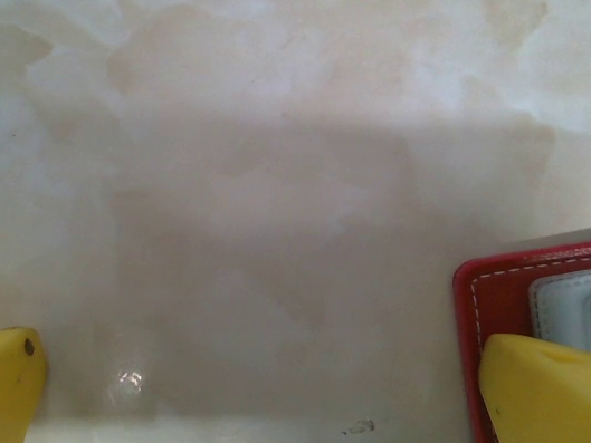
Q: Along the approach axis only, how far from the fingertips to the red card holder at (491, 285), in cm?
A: 0.7 centimeters.
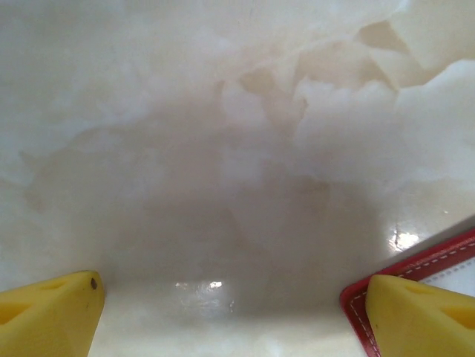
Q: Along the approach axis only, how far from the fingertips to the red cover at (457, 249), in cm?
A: 0.6 centimeters.
